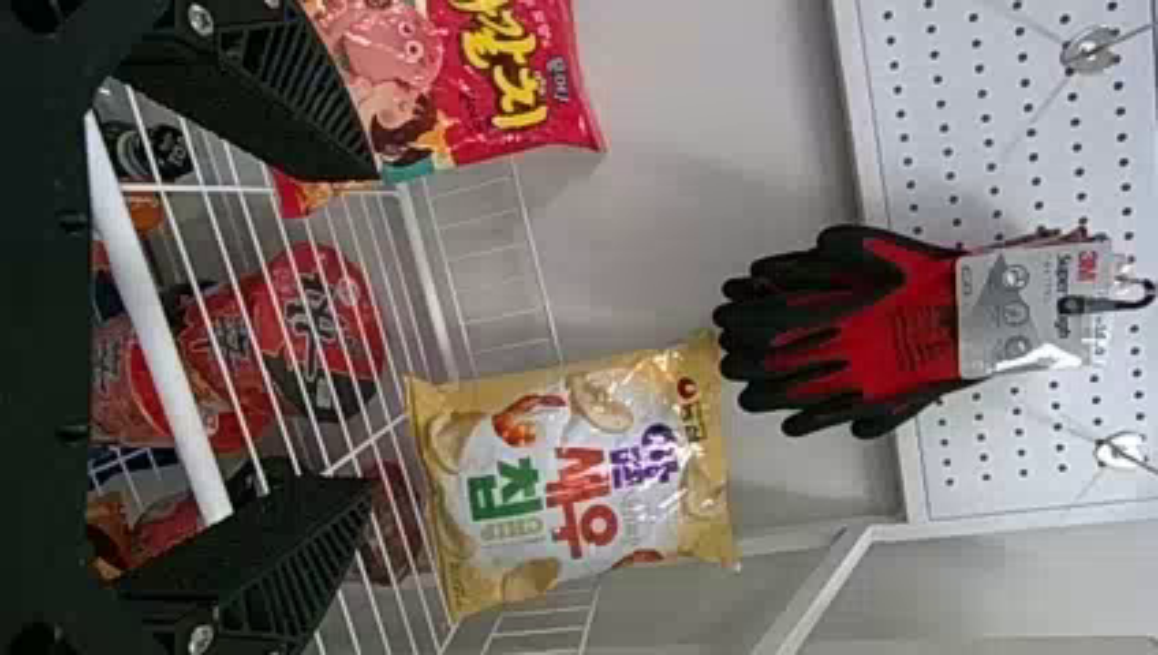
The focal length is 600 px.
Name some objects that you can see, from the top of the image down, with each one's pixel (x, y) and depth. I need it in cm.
1. metal pegboard hook: [1091, 50], 37.4 cm
2. red snack bag: [509, 80], 38.3 cm
3. red ramen noodle packet: [435, 85], 36.0 cm
4. white pegboard: [968, 124], 39.5 cm
5. white wire rack: [457, 298], 50.0 cm
6. metal pegboard hook: [1071, 304], 34.7 cm
7. red snack bag: [225, 307], 42.4 cm
8. red black work glove: [858, 328], 36.5 cm
9. red snack bag: [320, 342], 43.6 cm
10. red snack bag: [126, 408], 42.3 cm
11. metal pegboard hook: [1123, 451], 41.7 cm
12. red ramen noodle packet: [544, 478], 42.2 cm
13. red snack bag: [167, 522], 46.3 cm
14. red snack bag: [400, 533], 46.3 cm

